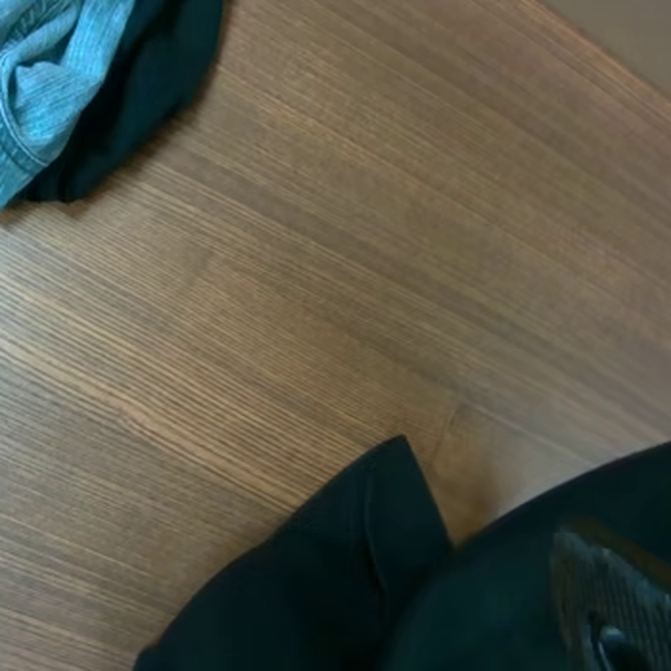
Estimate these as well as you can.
**Question:** The dark garment at (169, 39) — how far ahead of the fingertips along the approach axis?
**Answer:** 27.9 cm

**Question:** Up or down, and how much, to bring the fingers in line with the dark garment at (169, 39) in the wrist camera picture?
**Answer:** up 6.5 cm

**Question:** Which way is the dark garment at (169, 39), left or right of the gripper jaws?
**Answer:** left

